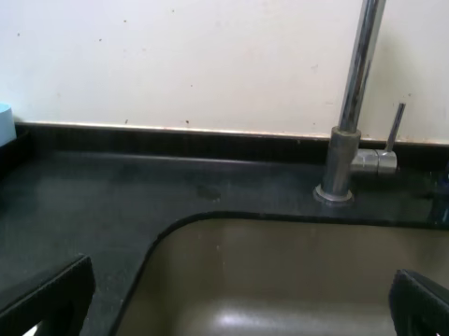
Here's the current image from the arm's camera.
Sideways direction to move the gripper toward the faucet?
(A) right
(B) left
(A)

Is 6 inches of forward travel enough to carry the fingertips beyond the point where they line up with the faucet?
(A) Yes
(B) No
(B)

